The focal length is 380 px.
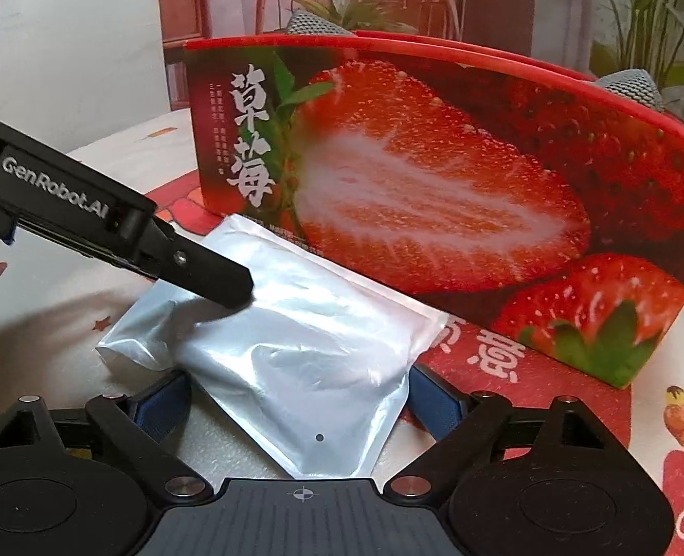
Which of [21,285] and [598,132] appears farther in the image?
[21,285]

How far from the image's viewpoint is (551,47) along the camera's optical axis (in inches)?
16.56

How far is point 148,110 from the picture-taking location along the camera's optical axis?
98.7 cm

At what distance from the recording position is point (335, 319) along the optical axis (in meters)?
0.15

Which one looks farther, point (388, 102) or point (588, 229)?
point (388, 102)

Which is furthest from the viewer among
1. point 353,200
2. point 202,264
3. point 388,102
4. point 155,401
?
point 353,200

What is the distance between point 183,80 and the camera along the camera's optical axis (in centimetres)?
79.7

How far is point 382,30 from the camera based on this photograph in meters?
0.54

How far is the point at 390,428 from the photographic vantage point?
12.5 cm

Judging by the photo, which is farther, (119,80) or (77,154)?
(119,80)

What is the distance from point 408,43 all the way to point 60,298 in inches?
9.26

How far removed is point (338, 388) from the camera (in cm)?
13.1

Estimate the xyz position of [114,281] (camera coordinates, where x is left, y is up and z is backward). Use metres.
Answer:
(0.138, -0.002, -0.205)

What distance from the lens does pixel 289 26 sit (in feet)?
0.79

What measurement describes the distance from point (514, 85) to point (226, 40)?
15.4 centimetres

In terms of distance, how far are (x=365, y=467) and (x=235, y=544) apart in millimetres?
81

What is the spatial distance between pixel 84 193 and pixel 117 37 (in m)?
1.14

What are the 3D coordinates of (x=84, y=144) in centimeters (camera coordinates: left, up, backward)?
(77.5, 41.7, -93.1)

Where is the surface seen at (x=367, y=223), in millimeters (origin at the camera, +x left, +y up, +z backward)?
(-14, 28, -197)

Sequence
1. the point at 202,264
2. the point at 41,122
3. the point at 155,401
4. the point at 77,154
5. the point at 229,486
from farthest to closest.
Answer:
the point at 41,122
the point at 77,154
the point at 202,264
the point at 155,401
the point at 229,486

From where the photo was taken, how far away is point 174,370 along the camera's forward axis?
12.2 cm

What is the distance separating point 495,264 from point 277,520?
0.15m

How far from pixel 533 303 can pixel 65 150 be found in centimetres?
125.3
